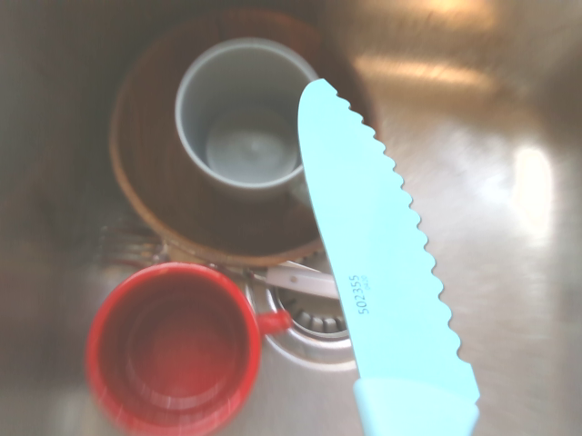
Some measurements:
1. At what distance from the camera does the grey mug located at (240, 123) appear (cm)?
37.5 cm
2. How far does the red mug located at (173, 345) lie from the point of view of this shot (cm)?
34.6 cm
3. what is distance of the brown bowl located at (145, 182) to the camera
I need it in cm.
35.7 cm
